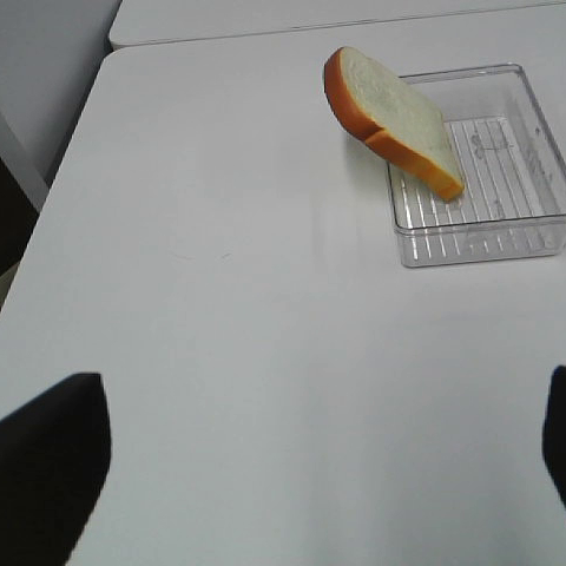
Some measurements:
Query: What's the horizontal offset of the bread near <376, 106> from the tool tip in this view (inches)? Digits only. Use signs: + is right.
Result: 1.7
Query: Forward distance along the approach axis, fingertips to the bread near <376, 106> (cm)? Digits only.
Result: 35.2
